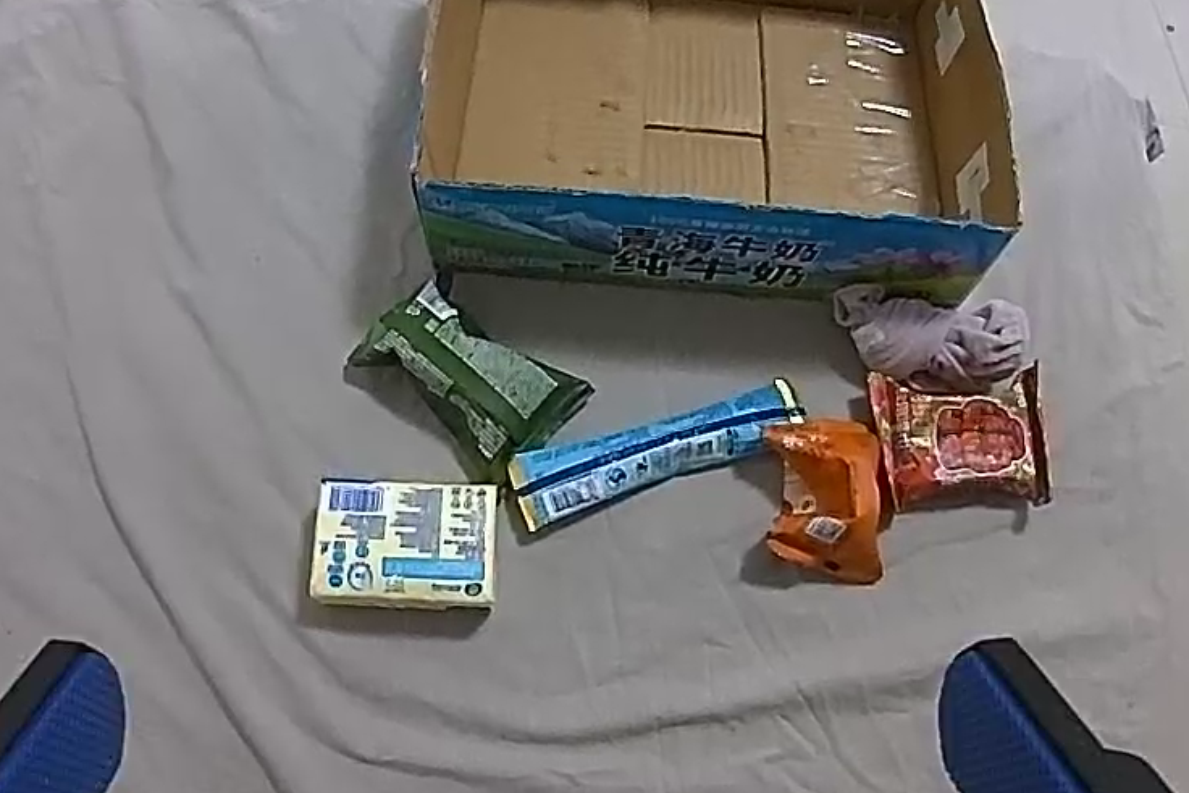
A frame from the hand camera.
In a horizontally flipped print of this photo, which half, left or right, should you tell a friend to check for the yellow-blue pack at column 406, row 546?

right

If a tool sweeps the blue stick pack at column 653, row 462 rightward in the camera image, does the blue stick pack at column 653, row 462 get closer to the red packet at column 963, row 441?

yes

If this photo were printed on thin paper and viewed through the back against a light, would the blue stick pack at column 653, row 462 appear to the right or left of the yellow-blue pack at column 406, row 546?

left

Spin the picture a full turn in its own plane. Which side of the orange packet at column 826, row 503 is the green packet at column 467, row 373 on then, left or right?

left

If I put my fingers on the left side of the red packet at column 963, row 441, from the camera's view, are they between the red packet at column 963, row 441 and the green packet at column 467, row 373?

yes

